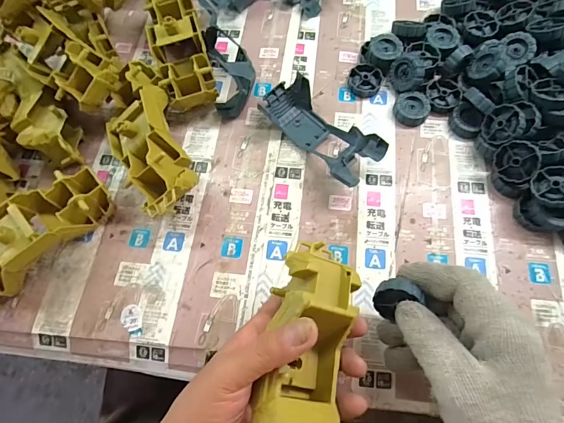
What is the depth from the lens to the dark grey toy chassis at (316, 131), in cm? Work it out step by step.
Edges: (281, 82), (378, 161)
Real span across the view ~ 13.2 cm
Apparent span = sqrt((378 - 281)**2 + (161 - 82)**2) = 125 px
Focal length ~ 370 px
Distance = focal length * real span / apparent span = 370 * 13.2 / 125 = 39.1 cm
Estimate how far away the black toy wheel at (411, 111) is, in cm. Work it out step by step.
Edges: (392, 109), (430, 109)
Real span across the view ~ 4.2 cm
Apparent span = 430 - 392 = 38 px
Distance = focal length * real span / apparent span = 370 * 4.2 / 38 = 40.9 cm
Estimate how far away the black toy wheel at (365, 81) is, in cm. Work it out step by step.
Edges: (347, 80), (383, 80)
Real span across the view ~ 4.2 cm
Apparent span = 383 - 347 = 36 px
Distance = focal length * real span / apparent span = 370 * 4.2 / 36 = 43.2 cm
